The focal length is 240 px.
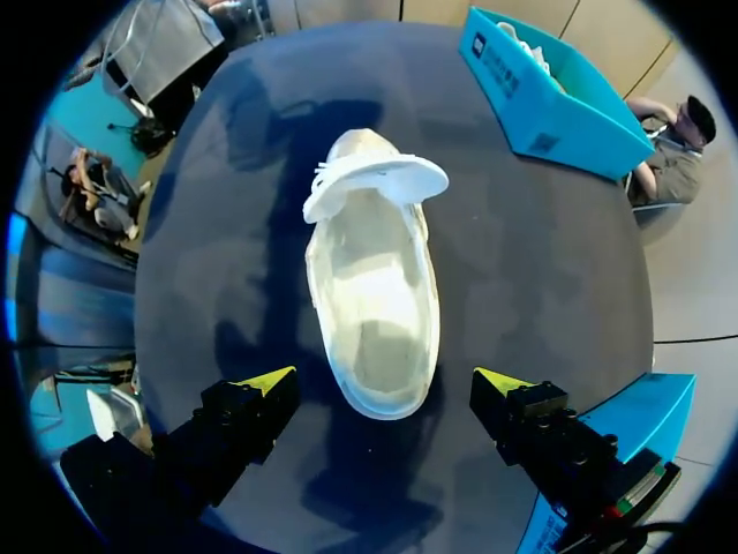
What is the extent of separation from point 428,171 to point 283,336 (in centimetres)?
22.4

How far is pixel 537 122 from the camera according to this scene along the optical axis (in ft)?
0.74

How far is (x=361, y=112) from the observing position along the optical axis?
0.30 meters

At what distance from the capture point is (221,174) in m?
0.28

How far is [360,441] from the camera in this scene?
0.23 meters

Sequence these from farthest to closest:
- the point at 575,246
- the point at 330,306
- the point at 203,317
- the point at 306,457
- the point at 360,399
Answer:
the point at 575,246 > the point at 203,317 > the point at 306,457 > the point at 330,306 > the point at 360,399

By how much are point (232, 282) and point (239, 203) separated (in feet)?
0.36

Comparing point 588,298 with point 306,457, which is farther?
point 588,298

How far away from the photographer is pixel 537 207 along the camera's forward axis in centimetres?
28.4

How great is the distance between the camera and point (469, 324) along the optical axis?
0.26 meters

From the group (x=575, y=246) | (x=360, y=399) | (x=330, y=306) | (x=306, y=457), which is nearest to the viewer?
(x=360, y=399)

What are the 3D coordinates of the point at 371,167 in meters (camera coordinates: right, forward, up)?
(-0.006, 0.101, 0.052)

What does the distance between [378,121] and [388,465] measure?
455 millimetres

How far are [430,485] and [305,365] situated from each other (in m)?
0.22

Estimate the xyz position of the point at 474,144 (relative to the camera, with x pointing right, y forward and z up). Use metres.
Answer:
(0.131, 0.298, 0.204)

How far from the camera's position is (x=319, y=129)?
0.973ft

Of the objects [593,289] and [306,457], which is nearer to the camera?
[306,457]

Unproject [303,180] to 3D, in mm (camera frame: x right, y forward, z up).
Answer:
(-105, 281, 132)

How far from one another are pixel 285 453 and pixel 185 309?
229 millimetres

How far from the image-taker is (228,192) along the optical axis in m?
0.28

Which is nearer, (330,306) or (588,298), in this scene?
(330,306)

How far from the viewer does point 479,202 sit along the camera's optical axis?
281mm

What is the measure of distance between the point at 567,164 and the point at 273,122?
0.50 metres
